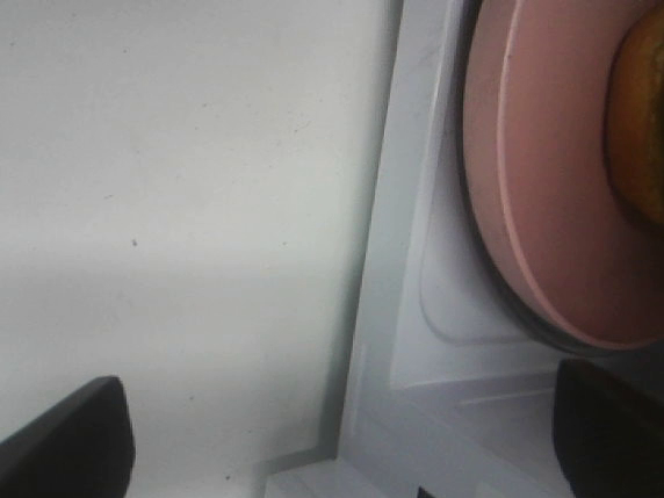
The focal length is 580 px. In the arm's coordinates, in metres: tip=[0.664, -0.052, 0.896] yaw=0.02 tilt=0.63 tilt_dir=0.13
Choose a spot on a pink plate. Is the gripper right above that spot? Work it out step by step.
Pink plate: pixel (611, 279)
Where the gripper would land: (145, 285)
Error right in the picture ≈ 0.190 m
Error up in the picture ≈ -0.016 m
Picture right, in the arm's axes = (cos(yaw), sin(yaw)) = (cos(0.02), sin(0.02)) = (1.000, 0.020)
Picture up, in the arm's axes = (-sin(yaw), cos(yaw)) = (-0.020, 1.000)
Move = error right · picture right + error up · picture up = 0.190 · (1.000, 0.020) + (-0.016) · (-0.020, 1.000) = (0.190, -0.012) m
Goal = tip + move = (0.664, -0.052) + (0.190, -0.012) = (0.854, -0.064) m
Distance to move = √(0.190² + (-0.012)²) = 0.190 m
Lined up (within 0.02 m)? 0.190 ≥ 0.02, so no
